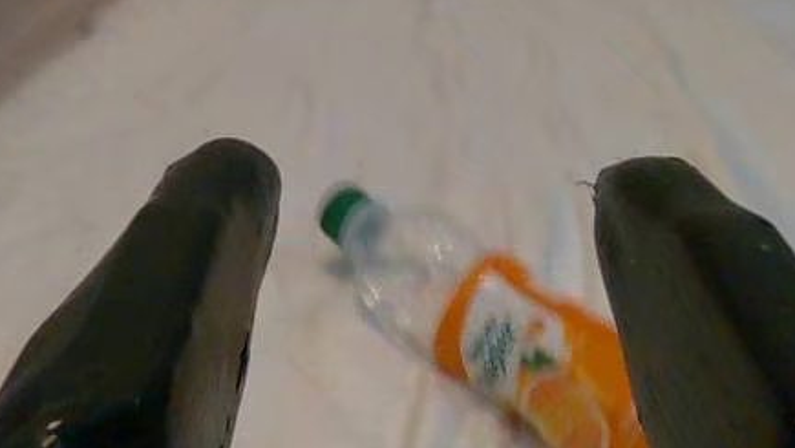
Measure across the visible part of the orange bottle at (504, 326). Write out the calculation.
True size ≈ 5.3 cm
Opposite edges: (460, 383), (540, 282)
Apparent size = √((540 − 460)² + (383 − 282)²) = 129 px
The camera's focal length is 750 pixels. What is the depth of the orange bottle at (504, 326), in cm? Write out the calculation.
Distance = focal length × true size / apparent size = 750 × 5.3 / 129 = 30.8 cm
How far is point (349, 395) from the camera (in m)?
0.308
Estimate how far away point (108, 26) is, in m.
0.688
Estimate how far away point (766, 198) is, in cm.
42.4
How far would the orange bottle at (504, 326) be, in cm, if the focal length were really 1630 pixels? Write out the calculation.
Distance = focal length × true size / apparent size = 1630 × 5.3 / 129 = 67.0 cm
